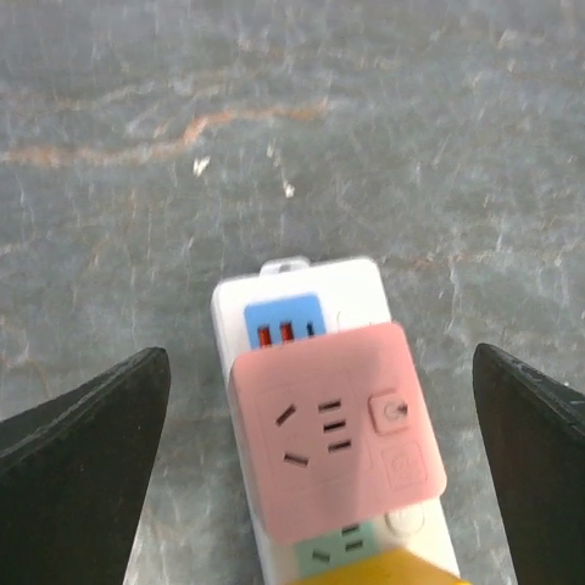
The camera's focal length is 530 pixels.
[request] Determine whether the pink plug at pixel (345, 466) is within 90 millimeters of the end-effector fingertips. Yes or no?
[reply] Yes.
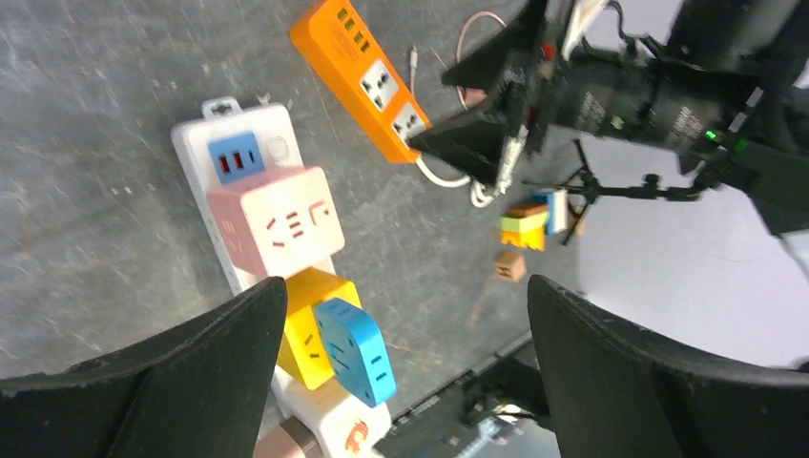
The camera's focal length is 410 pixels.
[request] Determine whether the orange power strip at pixel (332, 38) is within 400 millimeters of the end-effector fingertips. Yes or no?
[reply] Yes.
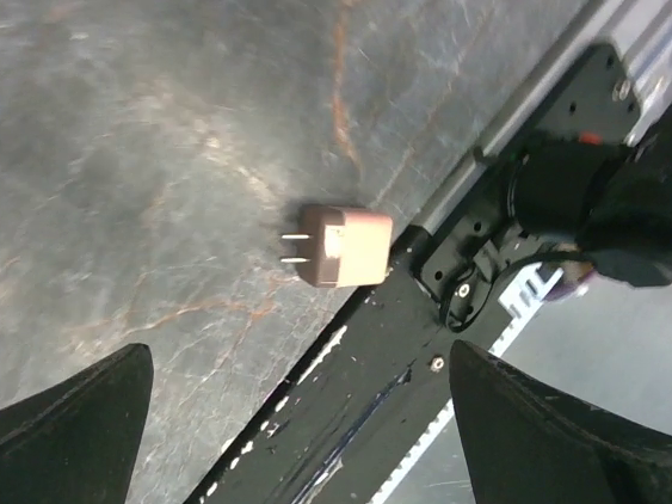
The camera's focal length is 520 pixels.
[request] Determine whether the plug at pixel (340, 238) is within 70 millimeters of the end-effector fingertips. Yes or no?
[reply] No.
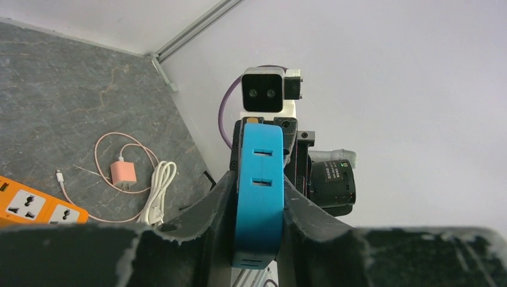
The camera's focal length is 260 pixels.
[request] Determine whether the orange power strip at pixel (28, 206) is within 600 millimeters of the end-effector fingertips. Yes or no?
[reply] Yes.
